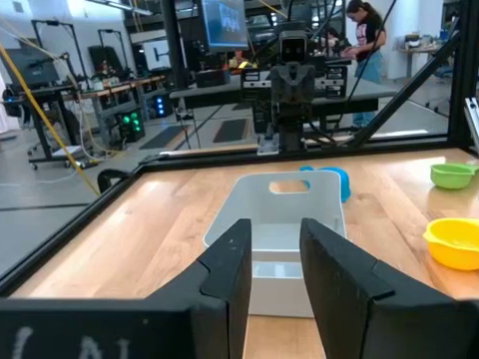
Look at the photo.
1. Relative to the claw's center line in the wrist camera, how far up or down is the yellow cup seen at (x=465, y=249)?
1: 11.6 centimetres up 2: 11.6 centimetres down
2
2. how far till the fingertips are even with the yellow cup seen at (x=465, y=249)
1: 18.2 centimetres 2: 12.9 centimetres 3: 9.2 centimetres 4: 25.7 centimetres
1
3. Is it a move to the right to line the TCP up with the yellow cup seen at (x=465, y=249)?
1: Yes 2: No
1
